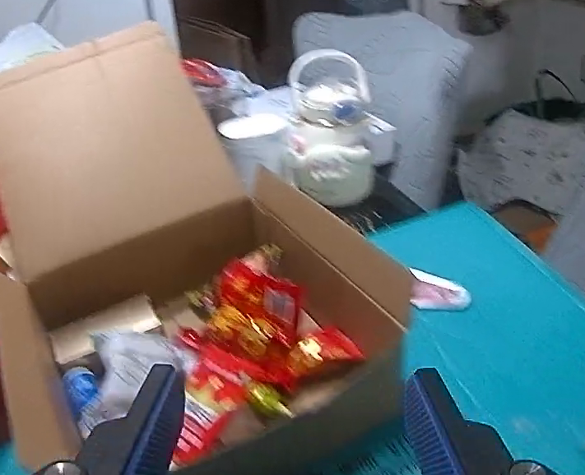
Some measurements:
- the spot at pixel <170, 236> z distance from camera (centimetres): 46.9
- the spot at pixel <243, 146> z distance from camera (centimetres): 57.0
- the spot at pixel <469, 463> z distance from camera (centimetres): 8.1
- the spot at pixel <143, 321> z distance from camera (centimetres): 42.8
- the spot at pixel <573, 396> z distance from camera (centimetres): 35.6
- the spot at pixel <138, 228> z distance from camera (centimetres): 45.3
